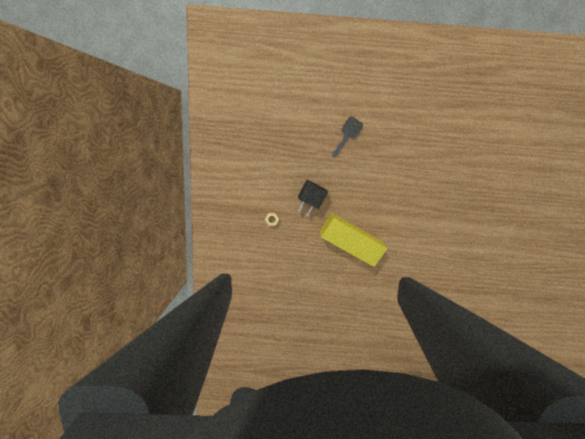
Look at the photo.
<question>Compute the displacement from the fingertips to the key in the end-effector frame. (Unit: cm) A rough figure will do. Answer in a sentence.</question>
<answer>Getting the fingertips onto the key requires moving 6 cm to the right, 8 cm up and 25 cm forward.</answer>
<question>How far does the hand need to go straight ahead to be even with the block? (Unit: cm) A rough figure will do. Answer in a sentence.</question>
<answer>The forward distance from the fingertips along the gripper's pointing direction to the block is 23 cm.</answer>
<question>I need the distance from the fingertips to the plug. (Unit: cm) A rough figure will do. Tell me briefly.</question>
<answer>Distance from the fingertips to the plug: 23 cm.</answer>
